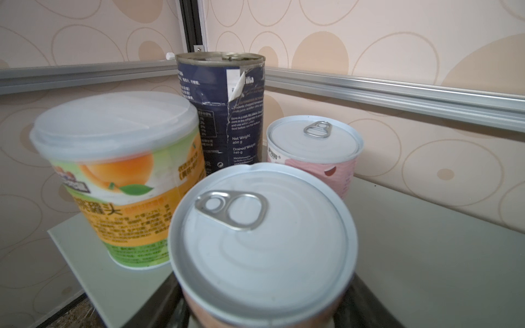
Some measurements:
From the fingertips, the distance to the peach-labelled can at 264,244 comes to 3.4 centimeters.
